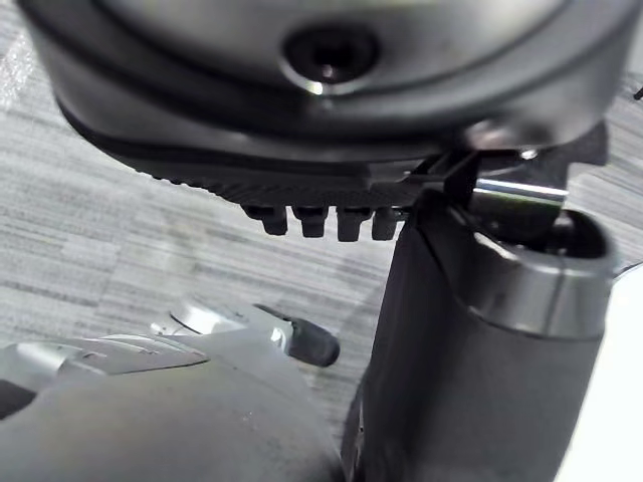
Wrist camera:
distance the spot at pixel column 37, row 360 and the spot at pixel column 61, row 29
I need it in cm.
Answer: 12.8 cm
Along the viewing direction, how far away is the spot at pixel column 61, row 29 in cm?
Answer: 4.0 cm
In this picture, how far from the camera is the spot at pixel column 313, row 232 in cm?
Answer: 14.3 cm
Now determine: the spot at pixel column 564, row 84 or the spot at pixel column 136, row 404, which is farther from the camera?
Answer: The spot at pixel column 136, row 404
